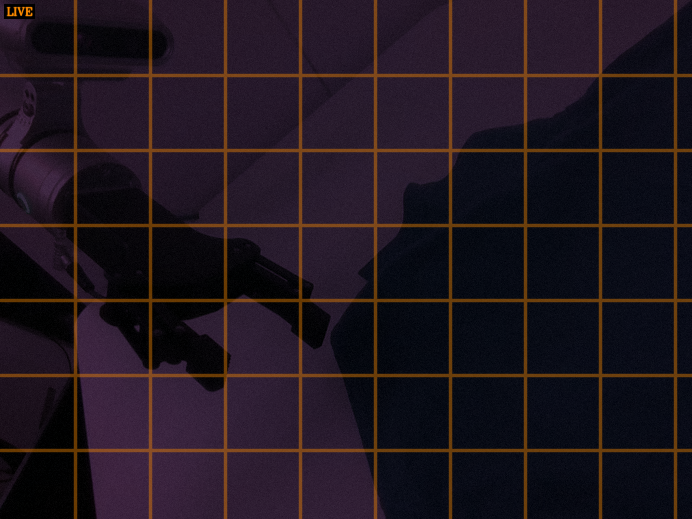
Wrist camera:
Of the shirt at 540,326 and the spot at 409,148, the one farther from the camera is the spot at 409,148.
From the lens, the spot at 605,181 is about 41.1 centimetres away.
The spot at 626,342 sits 32.9 centimetres from the camera.
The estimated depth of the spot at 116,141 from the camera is 75.1 centimetres.
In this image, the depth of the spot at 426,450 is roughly 35.7 centimetres.
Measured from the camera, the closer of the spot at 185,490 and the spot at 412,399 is the spot at 412,399.
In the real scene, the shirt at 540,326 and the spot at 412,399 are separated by 8.5 centimetres, point to point.
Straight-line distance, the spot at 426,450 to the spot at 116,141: 55.4 centimetres.
